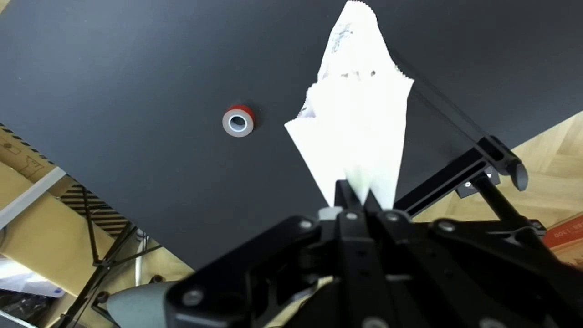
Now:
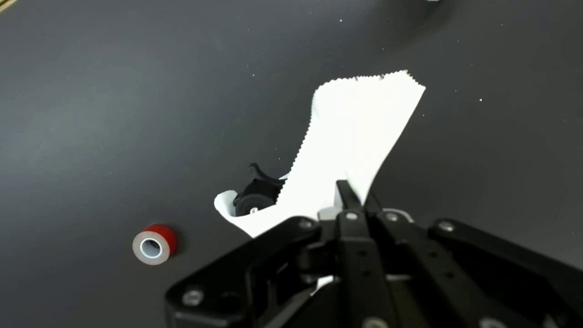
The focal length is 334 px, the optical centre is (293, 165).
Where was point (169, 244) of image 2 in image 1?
[252, 119]
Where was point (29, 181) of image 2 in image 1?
[125, 87]
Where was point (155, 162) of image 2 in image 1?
[226, 50]
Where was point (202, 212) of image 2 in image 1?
[272, 87]
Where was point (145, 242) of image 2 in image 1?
[233, 118]
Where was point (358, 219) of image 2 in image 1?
on the gripper
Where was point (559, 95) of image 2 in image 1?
out of view
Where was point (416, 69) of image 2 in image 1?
out of view
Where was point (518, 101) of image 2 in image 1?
out of view
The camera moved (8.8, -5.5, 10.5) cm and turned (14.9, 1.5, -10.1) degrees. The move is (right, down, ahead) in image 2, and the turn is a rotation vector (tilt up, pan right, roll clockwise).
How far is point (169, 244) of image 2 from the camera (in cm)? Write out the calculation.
Same point in image 1: (252, 119)
Lens distortion: small
Corrected for the turn = (252, 119) rotated by (-14.9, -1.5, 10.1) degrees = (244, 199)
Parallax in x = 244 − 169 = 75 px
Pixels from centre = 244 − 293 = -49 px
Depth = (focal length × move right − pixels from centre × move ahead) / parallax = (334 × 8.8 − (-49) × 10.5) / 75 = (2939.2 − (-514.5)) / 75 = 3453.7 / 75 = 46.0 cm
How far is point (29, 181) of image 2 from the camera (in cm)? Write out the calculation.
Same point in image 1: (125, 87)
Lens distortion: small
Corrected for the turn = (125, 87) rotated by (-14.9, -1.5, 10.1) degrees = (129, 146)
Parallax in x = 129 − 29 = 100 px
Pixels from centre = 129 − 293 = -164 px
Depth = (focal length × move right − pixels from centre × move ahead) / parallax = (334 × 8.8 − (-164) × 10.5) / 100 = (2939.2 − (-1722)) / 100 = 4661.2 / 100 = 46.6 cm
